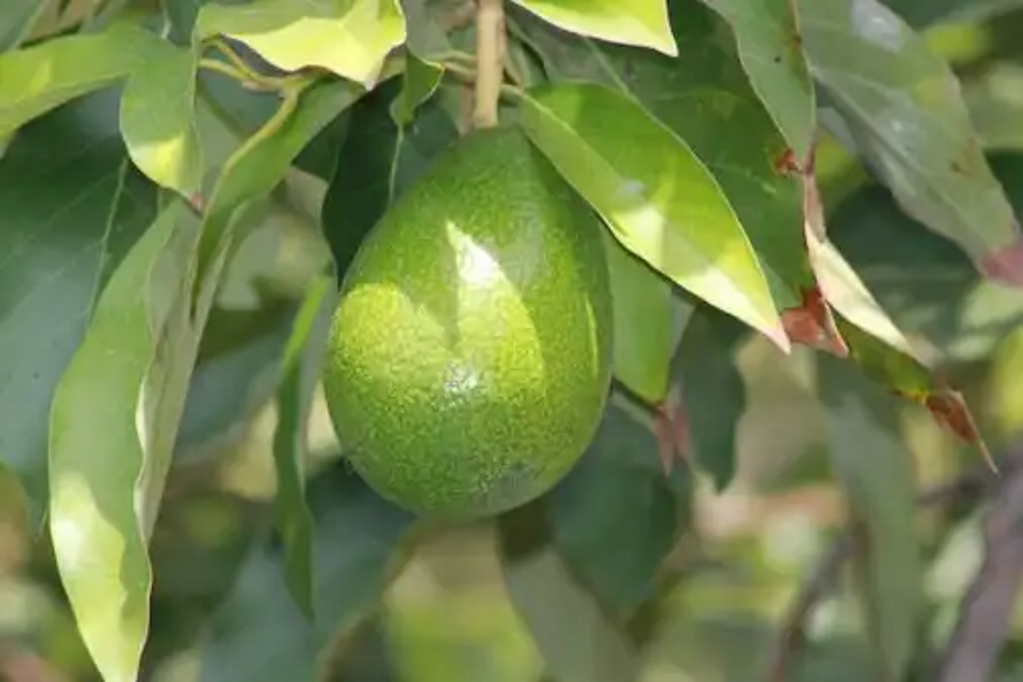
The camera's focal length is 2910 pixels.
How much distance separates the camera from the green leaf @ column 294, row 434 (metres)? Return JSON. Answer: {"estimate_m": 0.885}
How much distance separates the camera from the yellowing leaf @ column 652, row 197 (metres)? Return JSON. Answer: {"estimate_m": 0.705}
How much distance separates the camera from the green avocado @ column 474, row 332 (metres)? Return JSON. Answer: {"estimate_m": 0.737}
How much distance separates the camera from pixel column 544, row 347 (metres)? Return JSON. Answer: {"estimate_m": 0.741}
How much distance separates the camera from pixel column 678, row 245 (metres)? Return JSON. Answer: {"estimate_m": 0.696}
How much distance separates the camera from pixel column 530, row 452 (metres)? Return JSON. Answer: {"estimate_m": 0.748}
